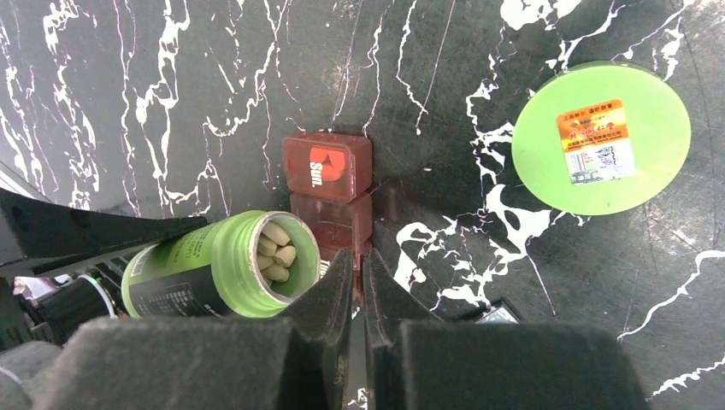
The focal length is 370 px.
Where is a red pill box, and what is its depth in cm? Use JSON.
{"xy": [328, 158], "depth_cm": 16.6}
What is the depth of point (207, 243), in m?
0.162
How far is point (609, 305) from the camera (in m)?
0.154
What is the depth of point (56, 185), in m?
0.396
